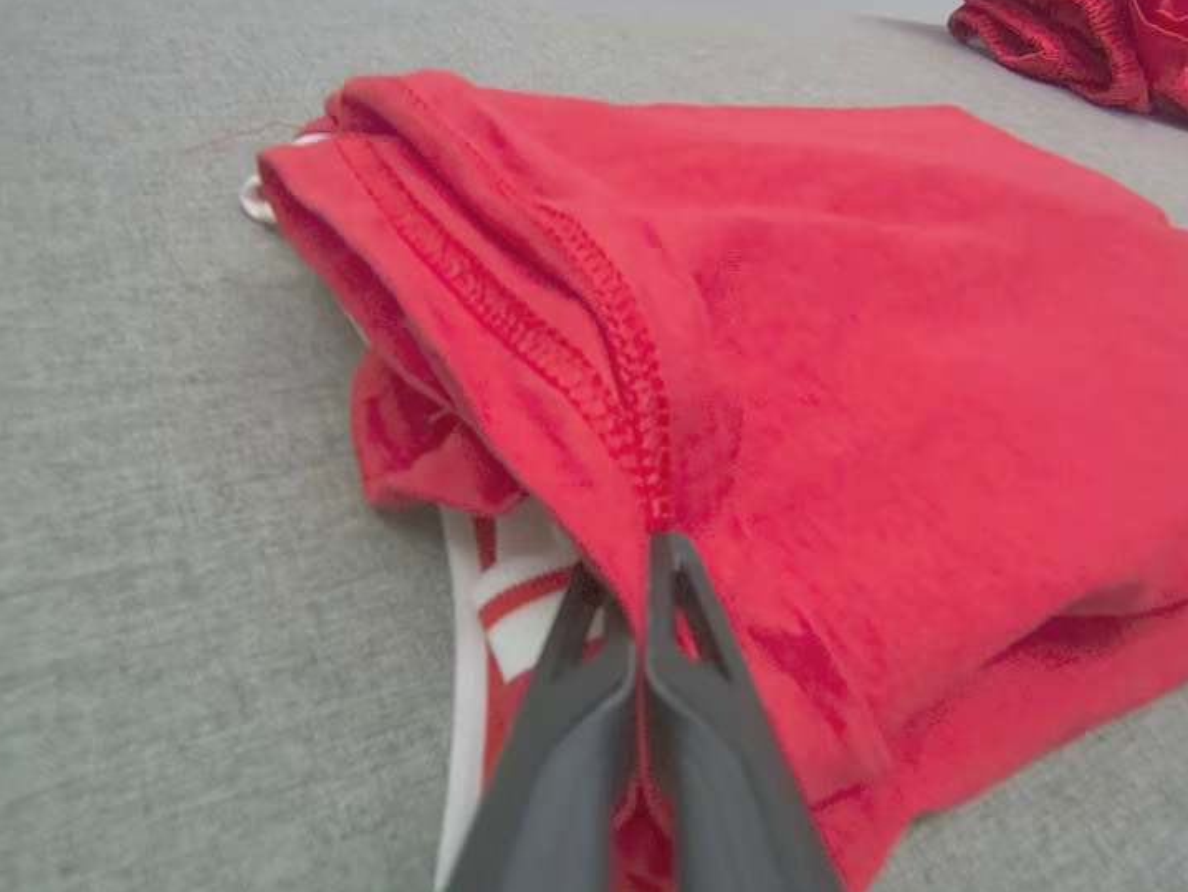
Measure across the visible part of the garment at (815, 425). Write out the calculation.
Physical span ≈ 14.5 cm
Edges: (613, 104), (1026, 761)
Span in pixels = √((1026 - 613)² + (761 - 104)²) = 776 px
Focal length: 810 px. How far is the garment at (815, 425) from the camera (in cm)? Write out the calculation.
Distance = focal length × physical span / span in pixels = 810 × 14.5 / 776 = 15.1 cm
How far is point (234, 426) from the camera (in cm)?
13.1
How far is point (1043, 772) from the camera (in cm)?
13.6
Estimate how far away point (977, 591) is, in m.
0.111
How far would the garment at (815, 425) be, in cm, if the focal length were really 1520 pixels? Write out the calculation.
Distance = focal length × physical span / span in pixels = 1520 × 14.5 / 776 = 28.4 cm
